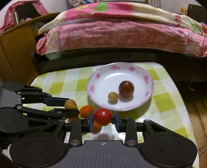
A straight line from the red tomato at (x=102, y=117) to pixel (x=137, y=77) would be 201 mm long.
From the lens, pixel (x=99, y=37) is about 303 mm away.
Of the red tomato at (x=102, y=117) and pixel (x=151, y=29), the one in front from the camera's view is the red tomato at (x=102, y=117).
Along the camera's viewing axis, pixel (x=30, y=46) is 603 mm out.
Measured from the camera, pixel (x=137, y=77) is 284 mm away.
The distance between the lens and pixel (x=171, y=68) is 342 mm.
